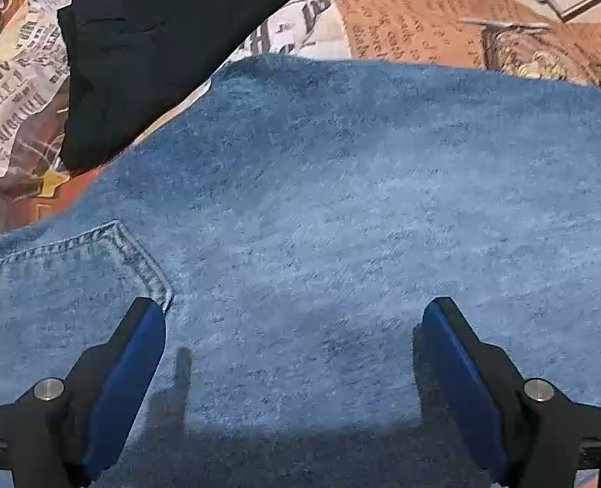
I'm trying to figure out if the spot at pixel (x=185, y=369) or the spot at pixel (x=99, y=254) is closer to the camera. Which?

The spot at pixel (x=185, y=369) is the nearer one.

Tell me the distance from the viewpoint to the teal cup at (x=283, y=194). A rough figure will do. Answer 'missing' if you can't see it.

missing

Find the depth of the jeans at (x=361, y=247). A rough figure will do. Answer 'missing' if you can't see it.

Looks like 16cm.

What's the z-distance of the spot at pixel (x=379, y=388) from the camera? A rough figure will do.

Somewhere near 13cm.

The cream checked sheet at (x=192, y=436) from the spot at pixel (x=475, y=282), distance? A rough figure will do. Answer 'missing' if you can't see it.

missing

